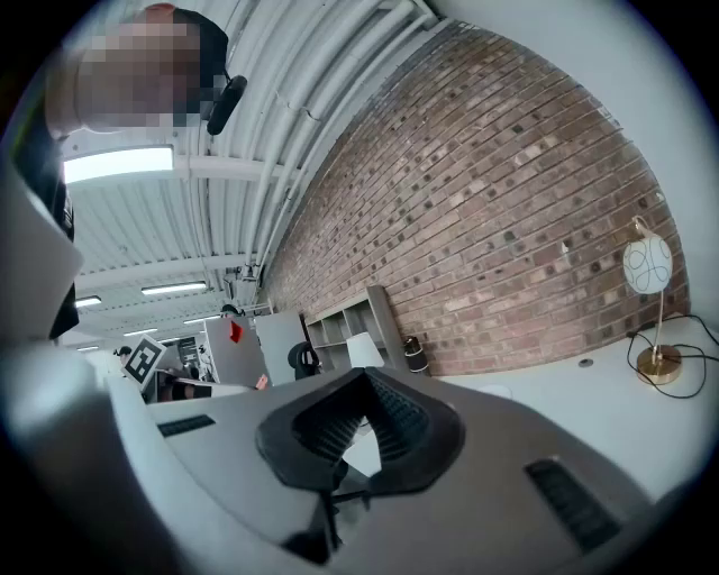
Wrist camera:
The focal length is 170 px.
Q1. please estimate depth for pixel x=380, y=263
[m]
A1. 1.002

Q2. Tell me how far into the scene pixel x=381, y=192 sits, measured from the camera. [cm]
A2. 92.5

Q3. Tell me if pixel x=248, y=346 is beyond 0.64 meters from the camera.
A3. Yes

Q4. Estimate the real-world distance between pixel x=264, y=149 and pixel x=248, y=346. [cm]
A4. 194.4

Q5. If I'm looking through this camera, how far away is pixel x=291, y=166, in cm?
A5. 123.1

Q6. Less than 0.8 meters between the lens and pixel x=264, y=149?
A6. No

